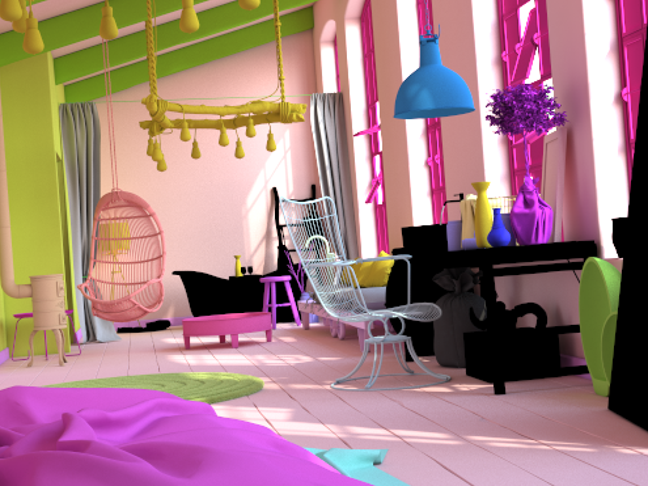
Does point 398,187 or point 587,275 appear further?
point 398,187

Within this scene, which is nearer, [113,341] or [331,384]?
[331,384]

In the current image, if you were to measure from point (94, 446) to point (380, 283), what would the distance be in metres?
7.94

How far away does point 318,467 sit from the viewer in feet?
10.2

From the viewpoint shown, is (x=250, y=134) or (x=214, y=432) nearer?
(x=214, y=432)

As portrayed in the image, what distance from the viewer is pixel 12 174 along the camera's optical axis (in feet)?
39.0

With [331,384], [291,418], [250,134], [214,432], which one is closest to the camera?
[214,432]

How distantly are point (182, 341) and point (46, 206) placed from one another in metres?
2.03

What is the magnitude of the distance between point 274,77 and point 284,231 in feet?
6.78

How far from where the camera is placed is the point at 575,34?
22.1 feet

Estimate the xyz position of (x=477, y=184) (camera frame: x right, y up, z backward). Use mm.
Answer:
(888, 342, -6774)

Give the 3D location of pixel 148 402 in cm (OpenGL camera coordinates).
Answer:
(-53, -49, -352)

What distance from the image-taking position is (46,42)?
36.1 feet

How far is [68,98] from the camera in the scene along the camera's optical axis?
15007mm

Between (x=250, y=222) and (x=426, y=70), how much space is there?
8350mm

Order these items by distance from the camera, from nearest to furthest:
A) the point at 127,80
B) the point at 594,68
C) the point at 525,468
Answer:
the point at 525,468, the point at 594,68, the point at 127,80

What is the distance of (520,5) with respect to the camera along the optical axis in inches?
324

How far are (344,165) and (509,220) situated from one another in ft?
23.1

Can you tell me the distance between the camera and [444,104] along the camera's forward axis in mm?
7259

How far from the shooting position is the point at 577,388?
6495mm

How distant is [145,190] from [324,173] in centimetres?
278

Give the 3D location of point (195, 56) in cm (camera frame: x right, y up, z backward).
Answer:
(-169, 245, -1527)

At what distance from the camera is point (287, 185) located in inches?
615
